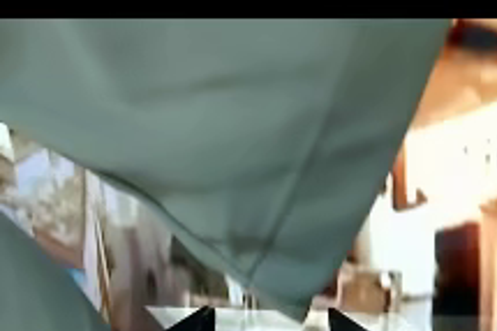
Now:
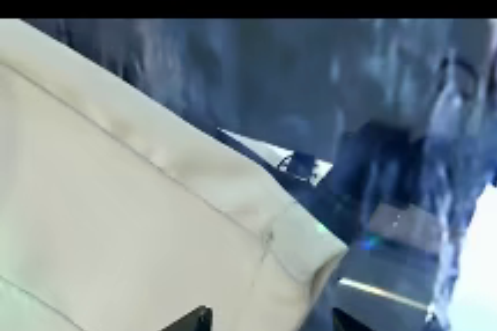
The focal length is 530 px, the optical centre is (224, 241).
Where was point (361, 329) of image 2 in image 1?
on the gripper
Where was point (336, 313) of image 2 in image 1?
on the gripper
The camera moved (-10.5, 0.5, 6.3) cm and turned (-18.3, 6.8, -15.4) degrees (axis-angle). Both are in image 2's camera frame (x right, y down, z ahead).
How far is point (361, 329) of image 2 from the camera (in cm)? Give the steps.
Match in image 1: it moves with the camera, so can't triangulate
Estimated depth ≈ 14.5 cm
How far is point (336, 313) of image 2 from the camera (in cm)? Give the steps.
Match in image 1: it moves with the camera, so can't triangulate
Estimated depth ≈ 15.9 cm
